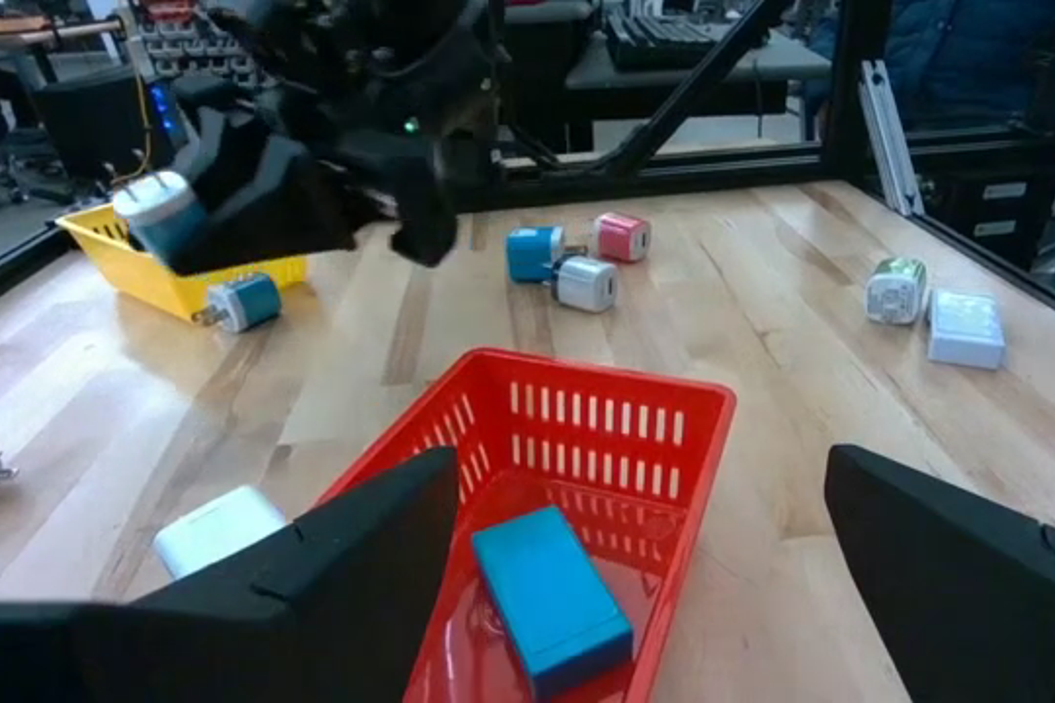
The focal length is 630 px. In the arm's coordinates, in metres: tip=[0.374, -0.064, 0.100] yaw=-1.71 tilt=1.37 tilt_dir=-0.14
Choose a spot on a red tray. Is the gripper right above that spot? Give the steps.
Red tray: pixel (592, 440)
Where the gripper would land: (644, 679)
Error right in the picture ≈ -0.012 m
Error up in the picture ≈ 0.122 m
Picture right, in the arm's axes = (cos(yaw), sin(yaw)) = (cos(-1.71), sin(-1.71)) = (-0.139, -0.990)
Picture up, in the arm's axes = (-sin(yaw), cos(yaw)) = (0.990, -0.139)
Move = error right × picture right + error up × picture up = -0.012 × (-0.139, -0.990) + 0.122 × (0.990, -0.139) = (0.122, -0.005) m
Target = tip + move = (0.374, -0.064) + (0.122, -0.005) = (0.496, -0.069) m
Length of the move = √(0.122² + (-0.005)²) = 0.122 m
Lined up (within 0.02 m)? 0.122 ≥ 0.02, so no
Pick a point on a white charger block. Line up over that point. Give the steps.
White charger block: pixel (966, 325)
Where the gripper would land: (644, 679)
Error right in the picture ≈ 0.193 m
Error up in the picture ≈ 0.219 m
Picture right, in the arm's axes = (cos(yaw), sin(yaw)) = (cos(-1.71), sin(-1.71)) = (-0.139, -0.990)
Picture up, in the arm's axes = (-sin(yaw), cos(yaw)) = (0.990, -0.139)
Move = error right × picture right + error up × picture up = 0.193 × (-0.139, -0.990) + 0.219 × (0.990, -0.139) = (0.190, -0.222) m
Target = tip + move = (0.374, -0.064) + (0.190, -0.222) = (0.564, -0.286) m
Length of the move = √(0.190² + (-0.222)²) = 0.292 m
Lined up to begin with (within 0.02 m)? 0.292 ≥ 0.02, so no
